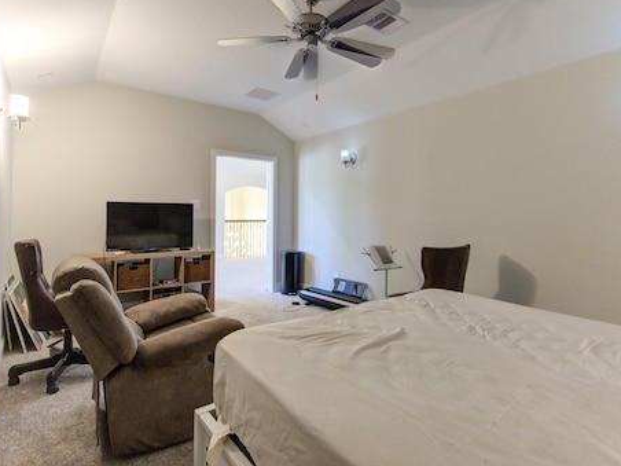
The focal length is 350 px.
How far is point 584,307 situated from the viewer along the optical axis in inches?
111

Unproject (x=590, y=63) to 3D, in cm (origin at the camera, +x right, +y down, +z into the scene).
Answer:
(221, -134, 268)

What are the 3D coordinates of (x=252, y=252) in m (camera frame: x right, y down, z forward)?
(-1.38, 0.43, 8.43)

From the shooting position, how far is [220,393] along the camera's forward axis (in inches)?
55.9

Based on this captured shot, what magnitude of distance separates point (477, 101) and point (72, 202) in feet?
15.0

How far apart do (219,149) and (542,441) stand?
4977 mm

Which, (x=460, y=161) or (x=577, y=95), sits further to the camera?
(x=460, y=161)

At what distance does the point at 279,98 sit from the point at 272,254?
8.01 ft

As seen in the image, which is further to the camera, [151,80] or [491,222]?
[151,80]

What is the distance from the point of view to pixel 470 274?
11.9 ft

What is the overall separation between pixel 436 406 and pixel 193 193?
4.53 metres

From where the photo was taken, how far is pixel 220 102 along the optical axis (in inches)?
193

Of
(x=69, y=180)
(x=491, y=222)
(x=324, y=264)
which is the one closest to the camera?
(x=491, y=222)

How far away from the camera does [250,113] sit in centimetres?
542

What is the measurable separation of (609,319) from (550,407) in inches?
92.5

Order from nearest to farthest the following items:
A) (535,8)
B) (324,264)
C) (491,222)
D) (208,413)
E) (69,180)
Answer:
(208,413) → (535,8) → (491,222) → (69,180) → (324,264)

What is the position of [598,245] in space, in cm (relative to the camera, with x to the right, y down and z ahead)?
(225, 9, 274)

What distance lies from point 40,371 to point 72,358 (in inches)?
15.0

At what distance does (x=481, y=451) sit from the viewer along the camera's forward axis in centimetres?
81

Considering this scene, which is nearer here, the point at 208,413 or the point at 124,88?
the point at 208,413

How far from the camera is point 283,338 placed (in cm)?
148

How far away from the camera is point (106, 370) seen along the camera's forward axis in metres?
1.79

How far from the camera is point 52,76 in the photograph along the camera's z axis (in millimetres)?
3487
